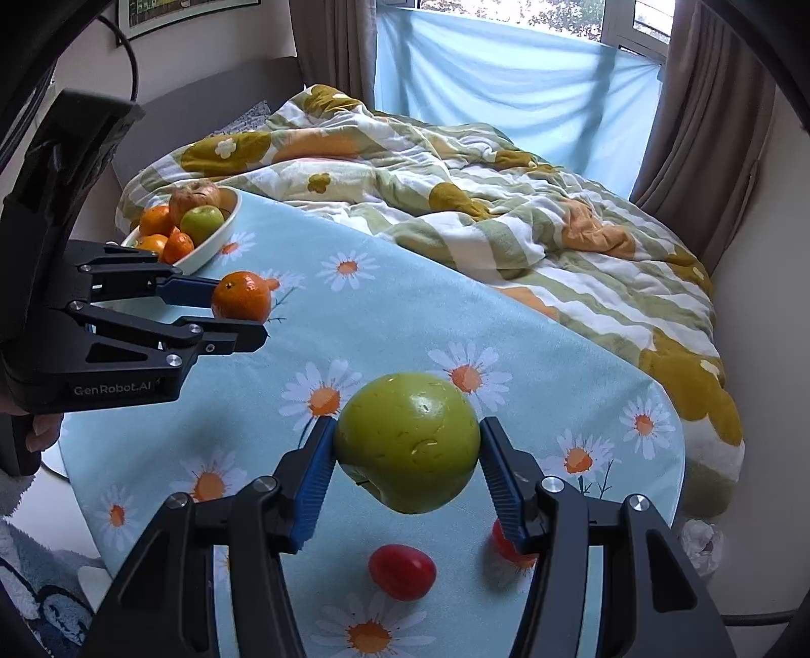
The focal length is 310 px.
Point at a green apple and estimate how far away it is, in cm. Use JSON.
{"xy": [408, 443], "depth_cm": 9.4}
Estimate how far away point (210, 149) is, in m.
0.713
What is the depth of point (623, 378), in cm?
20.9
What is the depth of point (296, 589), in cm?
12.7
